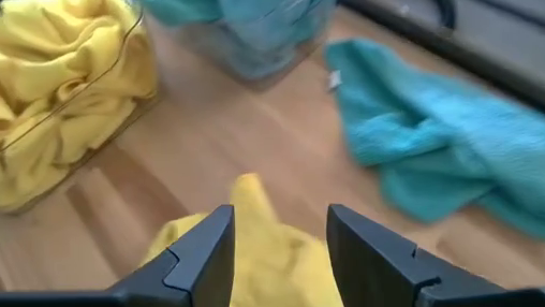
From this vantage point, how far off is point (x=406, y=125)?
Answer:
~35.0 centimeters
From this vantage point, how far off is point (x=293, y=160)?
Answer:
~35.9 centimeters
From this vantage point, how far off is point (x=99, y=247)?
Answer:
~32.7 centimeters
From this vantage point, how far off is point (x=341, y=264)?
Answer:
~9.4 centimeters
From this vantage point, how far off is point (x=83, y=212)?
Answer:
~34.8 centimeters
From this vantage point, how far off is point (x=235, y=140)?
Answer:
~37.8 centimeters
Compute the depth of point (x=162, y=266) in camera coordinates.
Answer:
~6.4 centimeters
